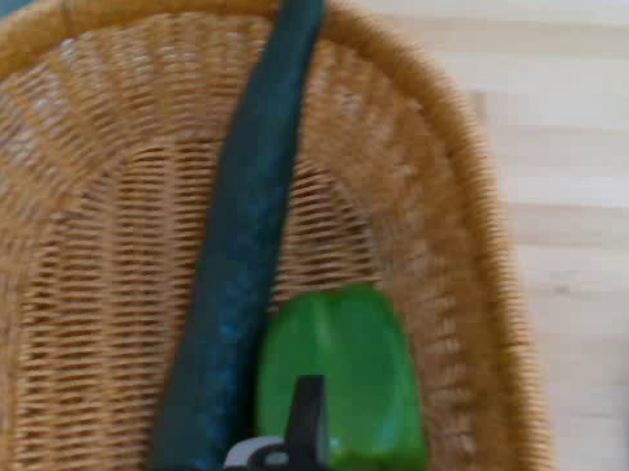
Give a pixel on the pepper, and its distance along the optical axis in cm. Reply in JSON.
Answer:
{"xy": [345, 364], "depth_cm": 30.5}

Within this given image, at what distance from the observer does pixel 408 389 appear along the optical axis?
30.3 cm

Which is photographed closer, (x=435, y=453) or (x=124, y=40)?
(x=435, y=453)

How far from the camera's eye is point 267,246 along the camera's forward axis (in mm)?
334

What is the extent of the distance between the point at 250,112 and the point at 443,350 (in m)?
0.136

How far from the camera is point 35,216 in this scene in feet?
1.302

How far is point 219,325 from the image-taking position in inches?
12.68

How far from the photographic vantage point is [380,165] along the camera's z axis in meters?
0.397

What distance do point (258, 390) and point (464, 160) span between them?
5.21 inches

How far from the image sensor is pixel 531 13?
46.9 cm

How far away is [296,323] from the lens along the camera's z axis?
0.321m

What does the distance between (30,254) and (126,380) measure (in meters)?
0.080

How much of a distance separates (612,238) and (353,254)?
0.136m

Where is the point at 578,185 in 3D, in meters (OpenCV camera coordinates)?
(0.142, -0.027, 0.419)

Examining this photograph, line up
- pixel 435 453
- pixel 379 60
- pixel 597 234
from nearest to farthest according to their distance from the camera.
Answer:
pixel 435 453, pixel 379 60, pixel 597 234

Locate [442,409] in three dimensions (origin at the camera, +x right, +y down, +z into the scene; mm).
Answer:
(57, 77, 345)

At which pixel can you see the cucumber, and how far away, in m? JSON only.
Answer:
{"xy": [249, 236], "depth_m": 0.330}

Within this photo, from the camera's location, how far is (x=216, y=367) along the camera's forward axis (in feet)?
1.039

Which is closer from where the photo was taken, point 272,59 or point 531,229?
point 272,59
